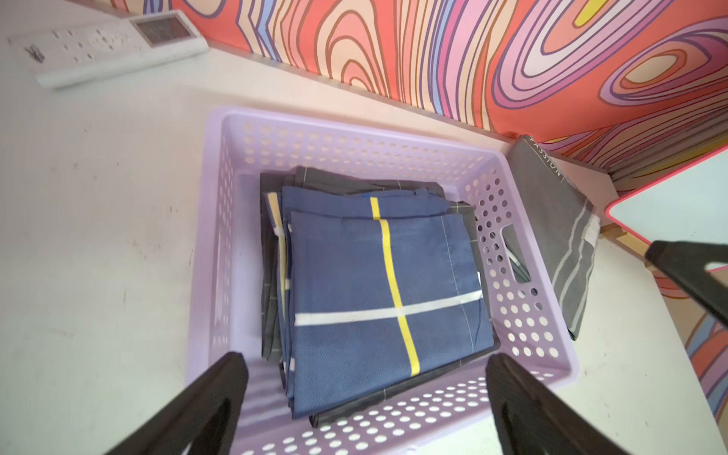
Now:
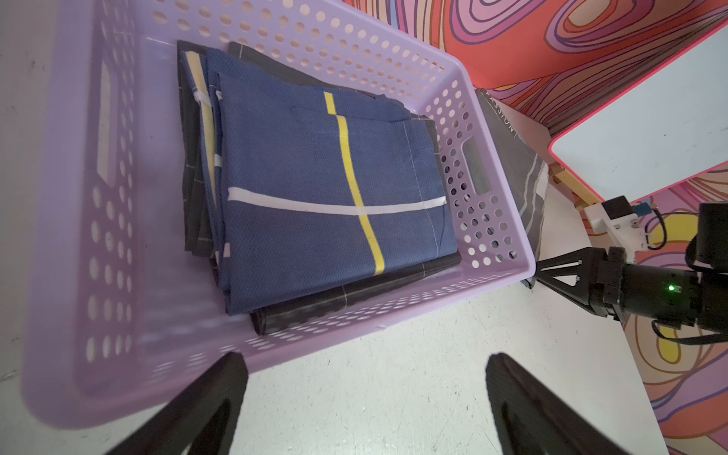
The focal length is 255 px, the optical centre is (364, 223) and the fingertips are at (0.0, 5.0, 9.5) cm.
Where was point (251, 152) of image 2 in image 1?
[312, 276]
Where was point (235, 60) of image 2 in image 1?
[302, 191]
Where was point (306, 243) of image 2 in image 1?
[352, 354]
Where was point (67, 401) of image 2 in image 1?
out of view
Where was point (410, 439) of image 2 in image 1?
out of view
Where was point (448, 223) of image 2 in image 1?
[484, 317]
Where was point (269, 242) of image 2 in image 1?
[323, 357]
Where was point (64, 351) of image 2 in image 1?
out of view
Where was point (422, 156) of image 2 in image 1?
[459, 250]
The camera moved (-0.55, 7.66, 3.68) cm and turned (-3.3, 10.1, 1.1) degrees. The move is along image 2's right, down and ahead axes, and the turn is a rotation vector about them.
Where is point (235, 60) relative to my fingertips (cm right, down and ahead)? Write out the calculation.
Match in image 1: (302, 191)
Lens distortion: small
Corrected for the turn = (302, 191) rotated by (3.3, -10.1, -1.1) degrees = (250, 175)
Parallax in y = 175 - 60 = 115 px
Pixels from centre = 175 - 223 = -48 px
Depth = (focal length * move down - pixels from centre * move ahead) / parallax = (255 * 7.66 - (-48) * 3.68) / 115 = (1953.3 - (-176.64)) / 115 = 2129.94 / 115 = 18.5 cm
Right of the camera ≈ -9.4 cm
Down from the camera ≈ -11.1 cm
From the fingertips = (right, down, depth) - fingertips = (-9.4, -11.1, 18.5) - (0.0, 5.0, 9.5) = (-9.4, -16.1, 9.0) cm
If I closed now, would that point be between the fingertips? no
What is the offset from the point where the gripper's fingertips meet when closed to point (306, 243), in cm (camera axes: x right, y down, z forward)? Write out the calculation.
Match in image 1: (352, 354)
Lens distortion: small, but non-square pixels can throw off triangulation
Depth by eye ≈ 17.5 cm
Right of the camera = (x - centre x) * depth / focal length = (306 - 364) * 17.5 / 255 = -4.0 cm
Down from the camera = (y - centre y) * depth / focal length = (243 - 223) * 17.5 / 255 = 1.4 cm
From the fingertips = (right, down, depth) - fingertips = (-4.0, 1.4, 17.5) - (0.0, 5.0, 9.5) = (-4.0, -3.6, 8.0) cm
If I closed now, would that point be between the fingertips? no
